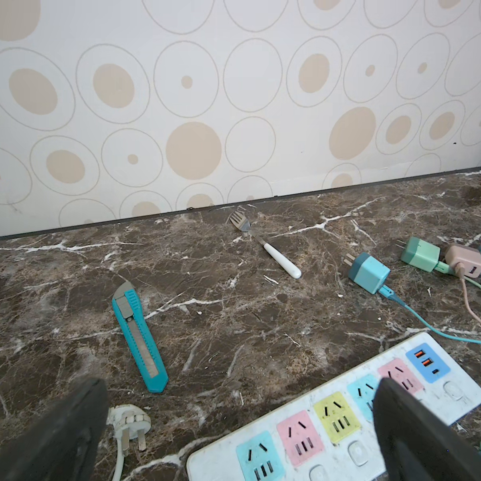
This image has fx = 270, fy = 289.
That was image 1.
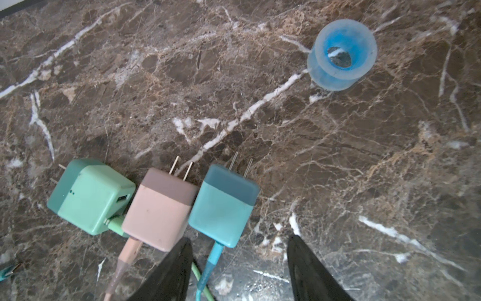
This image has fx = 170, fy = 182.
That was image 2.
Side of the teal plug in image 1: right.
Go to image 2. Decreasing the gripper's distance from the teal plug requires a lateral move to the left.
